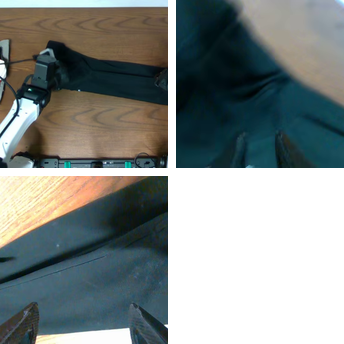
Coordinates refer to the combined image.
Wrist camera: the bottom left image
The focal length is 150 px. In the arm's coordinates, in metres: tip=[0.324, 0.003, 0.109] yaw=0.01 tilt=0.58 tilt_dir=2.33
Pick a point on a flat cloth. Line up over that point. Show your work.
Flat cloth: at (99, 274)
Going straight down, the gripper lands at: (119, 284)
Offset right in the picture ≈ -0.029 m
Offset up in the picture ≈ 0.011 m
Picture right, in the arm's axes = (cos(yaw), sin(yaw)) = (cos(0.01), sin(0.01)) = (1.000, 0.010)
Picture up, in the arm's axes = (-sin(yaw), cos(yaw)) = (-0.010, 1.000)
Move = offset right × picture right + offset up × picture up = -0.029 × (1.000, 0.010) + 0.011 × (-0.010, 1.000) = (-0.029, 0.011) m
Target = tip + move = (0.324, 0.003) + (-0.029, 0.011) = (0.295, 0.014) m
Length of the move = √((-0.029)² + 0.011²) = 0.031 m
Lined up before the move (within 0.02 m)? 0.031 ≥ 0.02, so no
